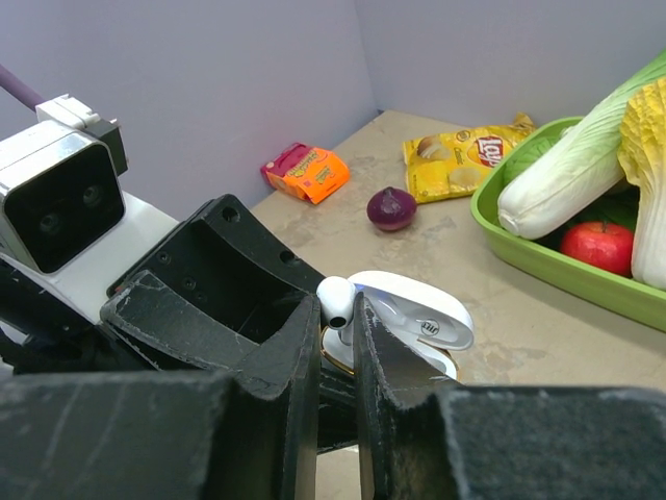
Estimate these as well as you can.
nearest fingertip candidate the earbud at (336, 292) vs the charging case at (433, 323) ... The earbud
